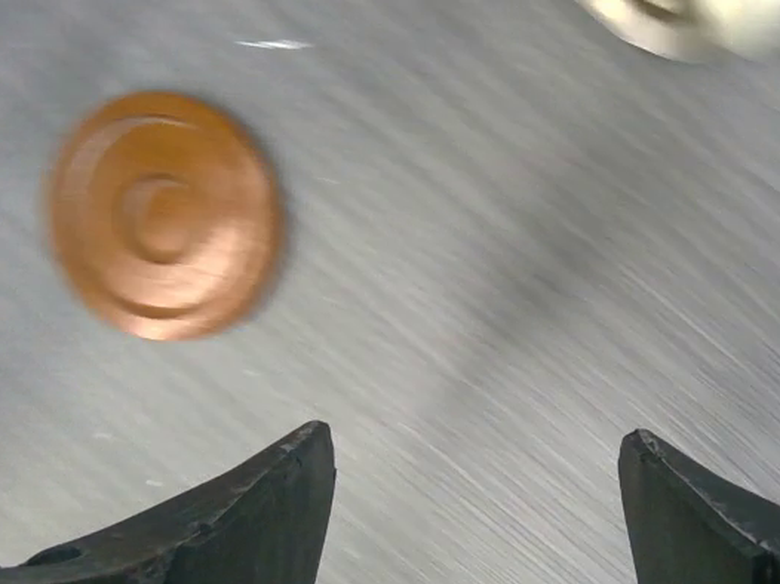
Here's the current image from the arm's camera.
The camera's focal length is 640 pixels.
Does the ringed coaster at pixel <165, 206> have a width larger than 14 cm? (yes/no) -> no
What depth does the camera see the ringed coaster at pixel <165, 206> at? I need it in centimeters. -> 28.8 cm
